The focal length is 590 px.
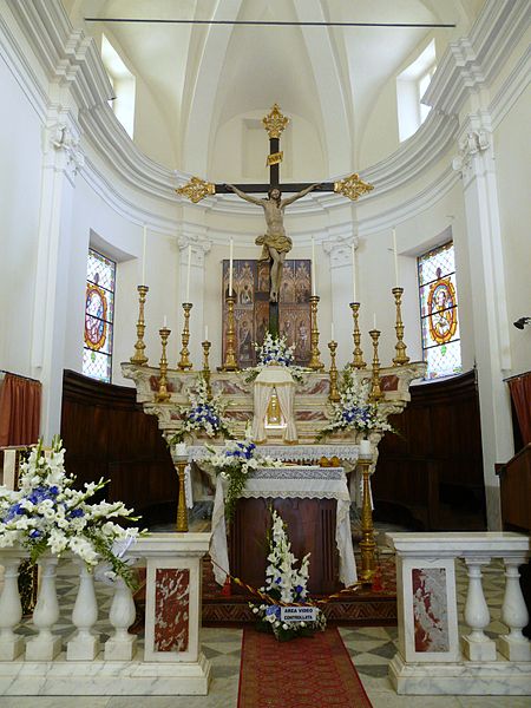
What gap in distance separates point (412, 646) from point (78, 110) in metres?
8.45

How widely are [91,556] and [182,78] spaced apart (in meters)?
11.2

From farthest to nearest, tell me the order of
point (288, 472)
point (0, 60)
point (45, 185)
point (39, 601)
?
1. point (45, 185)
2. point (0, 60)
3. point (288, 472)
4. point (39, 601)

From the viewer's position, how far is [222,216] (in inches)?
499

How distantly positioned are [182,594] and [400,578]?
133 cm

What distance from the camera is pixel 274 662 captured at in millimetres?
3928

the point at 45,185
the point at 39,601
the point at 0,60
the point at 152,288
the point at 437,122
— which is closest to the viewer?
the point at 39,601

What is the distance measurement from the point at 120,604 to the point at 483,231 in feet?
22.8

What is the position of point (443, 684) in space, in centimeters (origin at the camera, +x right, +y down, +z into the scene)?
(102, 191, 338)

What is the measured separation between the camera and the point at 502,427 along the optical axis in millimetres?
7590

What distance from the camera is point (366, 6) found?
11.1 m

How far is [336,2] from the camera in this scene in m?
11.3

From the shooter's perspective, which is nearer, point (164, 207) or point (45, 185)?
point (45, 185)

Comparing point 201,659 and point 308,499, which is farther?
point 308,499

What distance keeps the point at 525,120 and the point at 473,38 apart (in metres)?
1.74

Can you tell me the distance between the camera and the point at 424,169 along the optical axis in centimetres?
1077

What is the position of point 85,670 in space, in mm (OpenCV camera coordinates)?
(-1024, 1804, 3342)

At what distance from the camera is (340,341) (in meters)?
11.8

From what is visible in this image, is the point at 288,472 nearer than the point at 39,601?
No

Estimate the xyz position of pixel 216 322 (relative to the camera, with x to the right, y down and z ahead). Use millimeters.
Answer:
(-1017, -650, 12195)

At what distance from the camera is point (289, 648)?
420 centimetres

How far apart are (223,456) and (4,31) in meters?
5.51

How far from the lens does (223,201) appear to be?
12477mm
